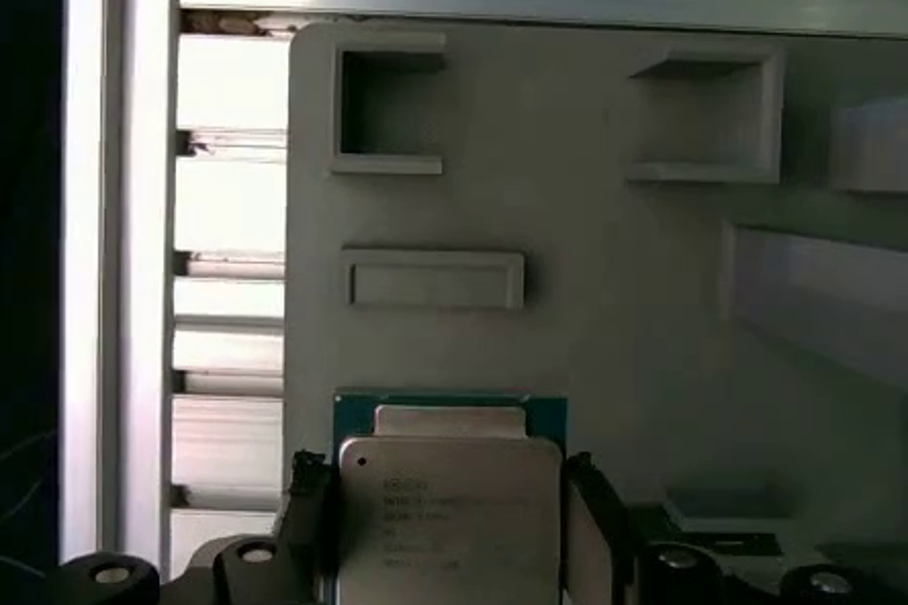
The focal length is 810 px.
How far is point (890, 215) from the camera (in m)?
0.262
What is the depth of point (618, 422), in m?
0.265
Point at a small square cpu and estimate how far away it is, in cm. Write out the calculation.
Location: (448, 569)
Opposite edges: (340, 526), (559, 530)
Apparent size = √((559 − 340)² + (530 − 526)²) = 219 px
Real size ≈ 4.1 cm
Distance = focal length × real size ÷ apparent size = 810 × 4.1 ÷ 219 = 15.2 cm
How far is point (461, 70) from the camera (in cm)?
25.7
